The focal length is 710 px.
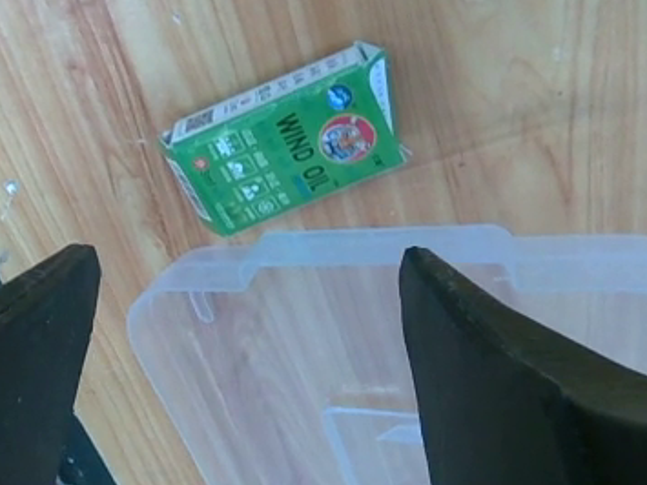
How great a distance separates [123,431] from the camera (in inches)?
11.07

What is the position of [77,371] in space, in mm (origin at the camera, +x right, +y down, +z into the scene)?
(-47, 25, 136)

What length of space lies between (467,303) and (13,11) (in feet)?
0.48

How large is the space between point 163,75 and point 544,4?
0.11 metres

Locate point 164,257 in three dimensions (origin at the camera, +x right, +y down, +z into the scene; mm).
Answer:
(-53, 5, 233)

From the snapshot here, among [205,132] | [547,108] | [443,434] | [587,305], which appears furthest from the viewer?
[587,305]

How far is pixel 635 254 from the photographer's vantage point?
243 millimetres

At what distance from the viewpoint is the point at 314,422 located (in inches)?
11.16

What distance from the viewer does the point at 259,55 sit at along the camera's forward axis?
194 millimetres

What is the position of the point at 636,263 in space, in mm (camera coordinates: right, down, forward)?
(105, 7, 246)

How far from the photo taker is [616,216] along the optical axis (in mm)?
234

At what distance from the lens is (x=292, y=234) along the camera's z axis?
0.23 meters

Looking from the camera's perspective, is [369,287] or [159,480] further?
[159,480]

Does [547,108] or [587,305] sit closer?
[547,108]

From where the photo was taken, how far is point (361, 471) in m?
0.30

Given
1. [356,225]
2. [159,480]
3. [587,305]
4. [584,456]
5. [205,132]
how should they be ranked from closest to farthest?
[584,456]
[205,132]
[356,225]
[587,305]
[159,480]

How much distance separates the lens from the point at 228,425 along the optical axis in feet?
0.93

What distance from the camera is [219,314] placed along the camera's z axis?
0.815ft

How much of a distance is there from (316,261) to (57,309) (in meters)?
0.12

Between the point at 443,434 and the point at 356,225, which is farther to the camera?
the point at 356,225

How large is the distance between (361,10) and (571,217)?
0.10 m

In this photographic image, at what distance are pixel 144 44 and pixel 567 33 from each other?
11.7 cm

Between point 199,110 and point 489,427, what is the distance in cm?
13.8
